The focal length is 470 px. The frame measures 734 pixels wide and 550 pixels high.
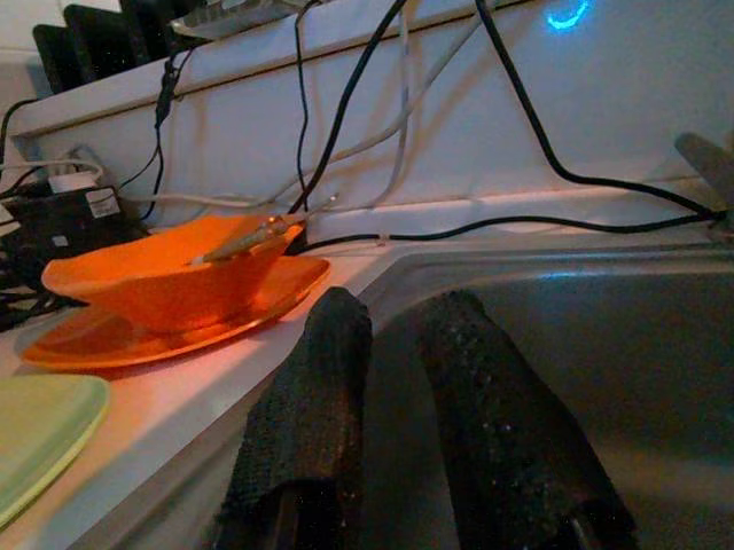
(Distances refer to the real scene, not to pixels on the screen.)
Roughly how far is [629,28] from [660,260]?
18.4 centimetres

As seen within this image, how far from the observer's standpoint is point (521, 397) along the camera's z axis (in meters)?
0.07

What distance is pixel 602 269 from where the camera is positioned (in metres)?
0.34

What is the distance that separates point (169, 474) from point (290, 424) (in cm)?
16.2

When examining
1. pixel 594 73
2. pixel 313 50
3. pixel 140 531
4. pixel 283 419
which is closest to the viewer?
pixel 283 419

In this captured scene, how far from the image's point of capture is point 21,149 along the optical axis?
0.71 meters

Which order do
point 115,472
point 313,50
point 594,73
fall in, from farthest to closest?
1. point 313,50
2. point 594,73
3. point 115,472

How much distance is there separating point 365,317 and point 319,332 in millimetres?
16

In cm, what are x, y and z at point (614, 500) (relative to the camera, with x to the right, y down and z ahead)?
(3.1, 2.8, 5.6)

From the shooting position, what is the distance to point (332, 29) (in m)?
0.43

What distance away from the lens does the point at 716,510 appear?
327mm

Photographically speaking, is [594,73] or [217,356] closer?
[217,356]

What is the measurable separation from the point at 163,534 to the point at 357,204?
386 millimetres

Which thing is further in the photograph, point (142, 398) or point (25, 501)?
point (142, 398)

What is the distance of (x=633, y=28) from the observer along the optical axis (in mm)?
352

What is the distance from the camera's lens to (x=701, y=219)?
14.22 inches

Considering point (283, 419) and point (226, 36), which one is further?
point (226, 36)

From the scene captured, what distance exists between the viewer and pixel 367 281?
392 mm

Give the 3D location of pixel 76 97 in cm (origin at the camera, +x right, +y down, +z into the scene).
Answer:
(-39.4, -23.7, 61.9)

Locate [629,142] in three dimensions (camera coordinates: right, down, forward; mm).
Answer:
(222, -109, 382)

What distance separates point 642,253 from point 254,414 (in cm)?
35.0

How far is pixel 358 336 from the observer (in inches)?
3.50

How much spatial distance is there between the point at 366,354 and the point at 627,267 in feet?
1.01
